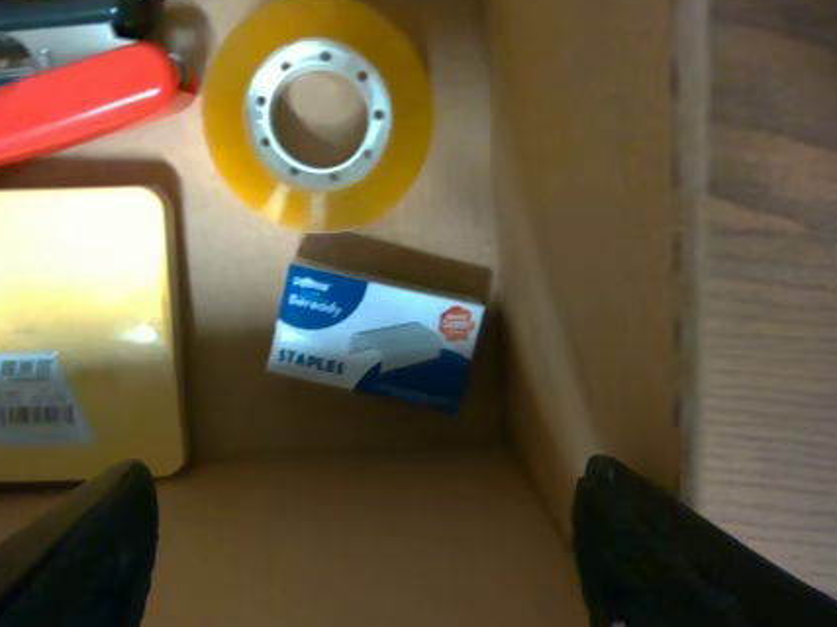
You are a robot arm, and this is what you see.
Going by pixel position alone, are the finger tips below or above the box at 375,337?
below
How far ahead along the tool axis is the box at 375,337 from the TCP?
7.3 centimeters
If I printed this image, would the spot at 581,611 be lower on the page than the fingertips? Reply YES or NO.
YES
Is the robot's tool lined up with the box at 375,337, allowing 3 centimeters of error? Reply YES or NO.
YES
